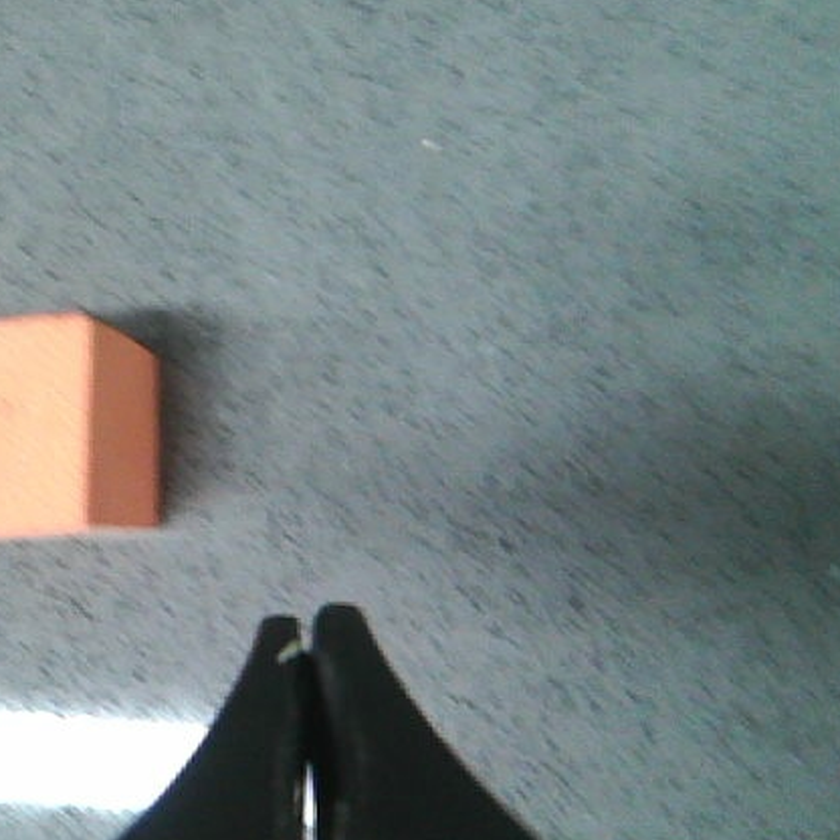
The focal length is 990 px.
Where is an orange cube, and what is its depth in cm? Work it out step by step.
Pixel: (19, 421)
Edges: (14, 317), (20, 535)
Apparent size = √((20 − 14)² + (535 − 317)²) = 218 px
Physical size ≈ 6.0 cm
Depth = focal length × physical size / apparent size = 990 × 6.0 / 218 = 27.2 cm
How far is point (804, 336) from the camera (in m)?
0.301
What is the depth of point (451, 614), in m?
0.305
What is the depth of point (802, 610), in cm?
29.0
